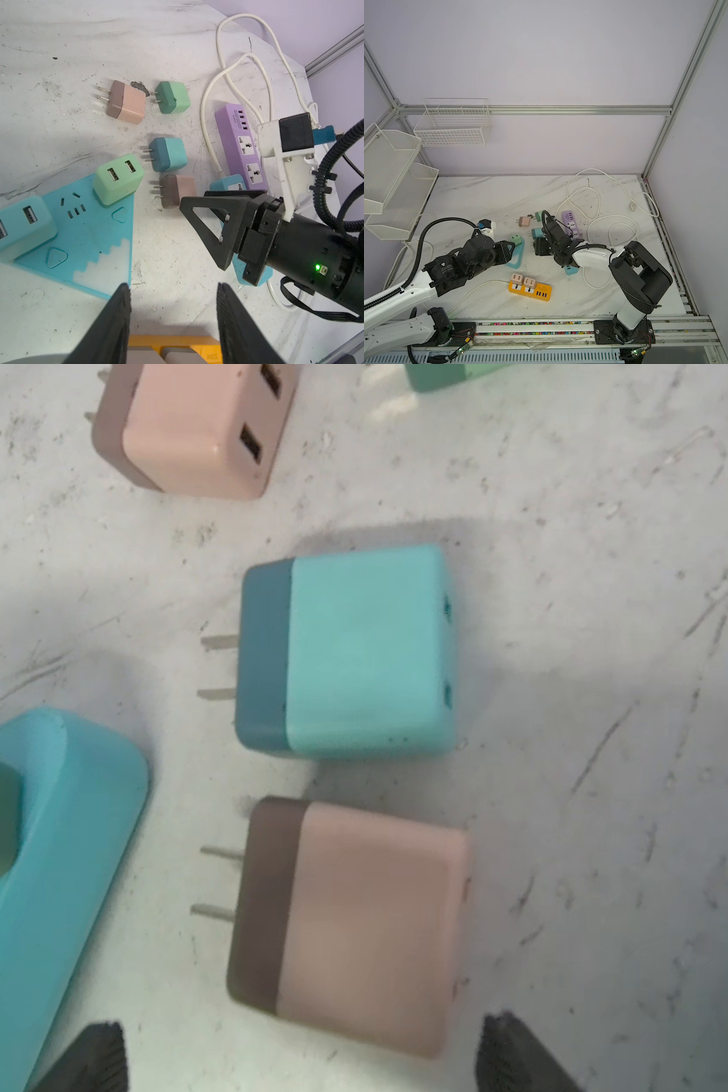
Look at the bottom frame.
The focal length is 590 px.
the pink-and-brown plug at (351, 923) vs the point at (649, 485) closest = The pink-and-brown plug at (351, 923)
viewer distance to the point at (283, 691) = 12.6 centimetres
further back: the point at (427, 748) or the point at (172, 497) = The point at (172, 497)
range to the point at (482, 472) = 14.9 centimetres
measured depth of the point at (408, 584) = 12.2 centimetres
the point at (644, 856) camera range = 12.7 centimetres
